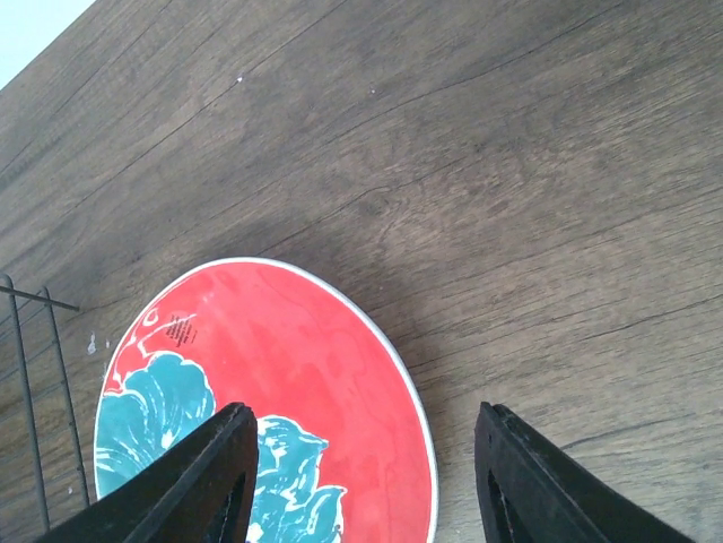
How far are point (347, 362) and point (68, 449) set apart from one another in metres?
0.259

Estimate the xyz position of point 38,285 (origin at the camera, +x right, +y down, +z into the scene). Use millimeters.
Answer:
(-271, 12, 369)

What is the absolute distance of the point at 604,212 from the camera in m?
0.205

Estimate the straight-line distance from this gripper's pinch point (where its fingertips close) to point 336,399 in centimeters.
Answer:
13.6

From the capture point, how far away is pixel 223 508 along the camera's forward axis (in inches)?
3.18

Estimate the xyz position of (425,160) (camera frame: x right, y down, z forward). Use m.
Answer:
(0.037, -0.062, 0.244)

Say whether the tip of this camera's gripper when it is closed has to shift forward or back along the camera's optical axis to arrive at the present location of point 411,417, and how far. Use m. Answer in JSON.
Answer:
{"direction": "forward", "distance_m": 0.100}

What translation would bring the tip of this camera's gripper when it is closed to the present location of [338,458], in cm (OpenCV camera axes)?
(-1.2, 6.1, 12.8)

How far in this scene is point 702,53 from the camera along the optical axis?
0.197 m

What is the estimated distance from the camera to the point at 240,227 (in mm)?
290

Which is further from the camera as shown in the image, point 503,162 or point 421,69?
point 421,69

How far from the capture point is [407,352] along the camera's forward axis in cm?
23.6

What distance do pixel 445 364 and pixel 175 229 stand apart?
0.211 m

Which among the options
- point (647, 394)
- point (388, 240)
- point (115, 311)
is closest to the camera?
point (647, 394)

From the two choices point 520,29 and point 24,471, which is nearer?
point 520,29

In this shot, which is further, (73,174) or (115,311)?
(73,174)

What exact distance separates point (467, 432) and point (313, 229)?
14.2 centimetres

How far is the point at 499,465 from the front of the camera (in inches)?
3.29

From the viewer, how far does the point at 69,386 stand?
339 mm

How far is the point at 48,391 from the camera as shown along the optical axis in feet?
1.142

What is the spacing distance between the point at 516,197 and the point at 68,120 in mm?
380

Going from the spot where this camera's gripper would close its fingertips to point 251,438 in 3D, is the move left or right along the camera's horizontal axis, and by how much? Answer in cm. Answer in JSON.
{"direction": "left", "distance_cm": 2.5}

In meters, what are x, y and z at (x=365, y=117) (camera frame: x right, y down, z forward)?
(0.004, -0.092, 0.262)

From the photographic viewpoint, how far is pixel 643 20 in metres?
0.208

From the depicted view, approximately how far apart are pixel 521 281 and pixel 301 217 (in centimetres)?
13.4

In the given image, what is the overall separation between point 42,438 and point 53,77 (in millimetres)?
313

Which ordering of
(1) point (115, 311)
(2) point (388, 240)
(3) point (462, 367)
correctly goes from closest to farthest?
1. (3) point (462, 367)
2. (2) point (388, 240)
3. (1) point (115, 311)
